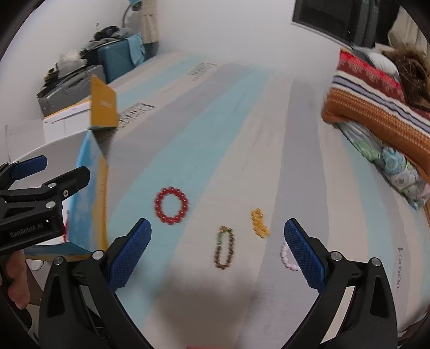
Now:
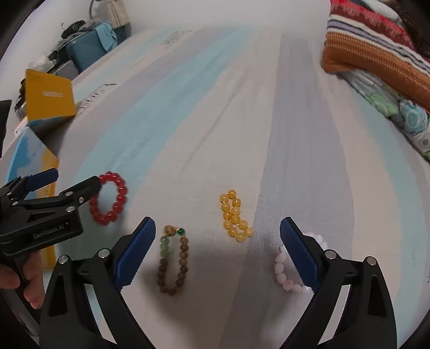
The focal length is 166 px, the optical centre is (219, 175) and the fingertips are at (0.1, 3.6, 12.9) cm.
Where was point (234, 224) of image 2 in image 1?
[259, 228]
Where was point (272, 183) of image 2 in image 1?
[280, 206]
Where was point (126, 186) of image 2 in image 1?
[187, 199]
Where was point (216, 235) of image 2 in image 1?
[249, 233]
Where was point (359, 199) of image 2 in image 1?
[334, 221]
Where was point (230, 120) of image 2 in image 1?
[255, 162]
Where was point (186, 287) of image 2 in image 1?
[232, 263]
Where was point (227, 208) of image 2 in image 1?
[255, 219]
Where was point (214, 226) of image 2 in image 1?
[248, 228]
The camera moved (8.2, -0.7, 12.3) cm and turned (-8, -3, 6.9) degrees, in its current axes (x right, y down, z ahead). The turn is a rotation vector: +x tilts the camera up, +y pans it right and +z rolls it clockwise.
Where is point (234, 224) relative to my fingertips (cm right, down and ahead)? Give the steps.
Match in image 1: (259, 228)
Lens distortion: too large to triangulate
Depth ≈ 17.0 cm
Right of the camera ≈ 1.7 cm
Down from the camera ≈ 5.2 cm
From the fingertips = (right, down, depth) - fingertips = (1.7, 5.2, 17.0) - (0.1, 3.6, 12.9) = (1.6, 1.6, 4.1) cm
If I closed now, would that point be between the fingertips? no
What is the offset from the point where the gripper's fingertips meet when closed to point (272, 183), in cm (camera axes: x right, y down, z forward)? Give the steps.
Match in image 1: (280, 206)
Lens distortion: too large to triangulate
Depth ≈ 19.8 cm
Right of the camera ≈ 6.6 cm
Down from the camera ≈ 1.0 cm
From the fingertips = (right, down, depth) - fingertips = (6.6, 1.0, 19.8) - (0.1, 3.6, 12.9) = (6.5, -2.6, 6.9) cm
If I closed now, would that point be between the fingertips? no
